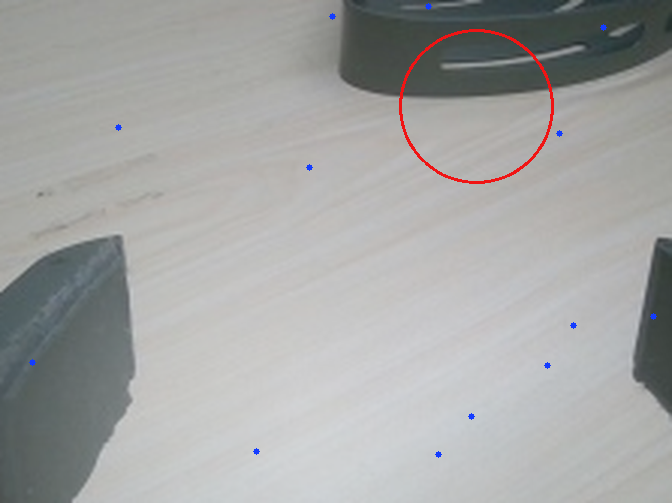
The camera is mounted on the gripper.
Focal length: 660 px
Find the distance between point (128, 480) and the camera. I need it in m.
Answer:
About 0.176 metres
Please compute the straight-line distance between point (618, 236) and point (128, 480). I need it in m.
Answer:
About 0.191 metres
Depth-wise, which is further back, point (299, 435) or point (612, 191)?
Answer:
Point (612, 191)
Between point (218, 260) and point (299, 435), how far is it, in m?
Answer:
About 0.077 metres
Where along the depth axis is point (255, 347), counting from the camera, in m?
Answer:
About 0.209 metres
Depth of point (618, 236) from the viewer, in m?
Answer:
About 0.250 metres
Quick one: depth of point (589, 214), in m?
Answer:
About 0.258 metres
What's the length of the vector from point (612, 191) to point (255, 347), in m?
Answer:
About 0.163 metres
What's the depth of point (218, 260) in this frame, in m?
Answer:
About 0.237 metres
